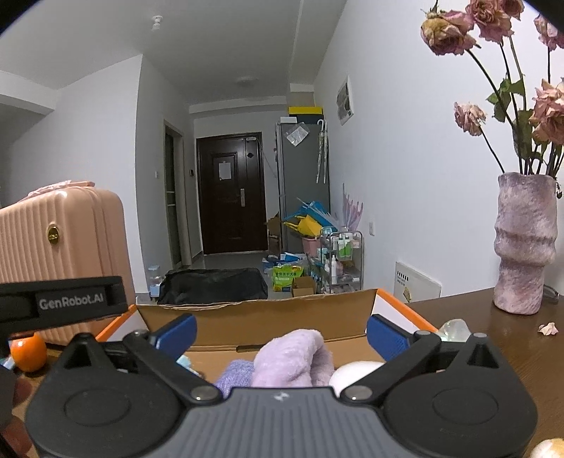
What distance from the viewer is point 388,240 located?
1437mm

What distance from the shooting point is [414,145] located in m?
1.03

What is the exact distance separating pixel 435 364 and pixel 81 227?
373 mm

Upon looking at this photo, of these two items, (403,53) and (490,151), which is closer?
(490,151)

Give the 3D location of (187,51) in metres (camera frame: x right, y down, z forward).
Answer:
(-1.062, -2.260, 2.129)

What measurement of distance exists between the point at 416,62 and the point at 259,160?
3822 millimetres

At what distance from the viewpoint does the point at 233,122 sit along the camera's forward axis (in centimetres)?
419.5

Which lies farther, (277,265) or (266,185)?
(266,185)

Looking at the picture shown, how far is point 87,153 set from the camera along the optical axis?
2.10 meters

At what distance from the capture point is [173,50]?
80.61 inches

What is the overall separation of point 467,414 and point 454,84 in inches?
41.10

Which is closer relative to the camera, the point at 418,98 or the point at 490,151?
the point at 490,151

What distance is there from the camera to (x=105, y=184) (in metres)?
2.20

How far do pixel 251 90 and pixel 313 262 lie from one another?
301.3 centimetres

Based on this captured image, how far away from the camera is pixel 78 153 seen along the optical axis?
2083 mm

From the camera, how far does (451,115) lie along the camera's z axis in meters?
0.71

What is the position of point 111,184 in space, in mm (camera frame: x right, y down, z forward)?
(-1754, -713, 2210)

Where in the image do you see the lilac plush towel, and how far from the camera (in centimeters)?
(296, 363), 15.5 centimeters
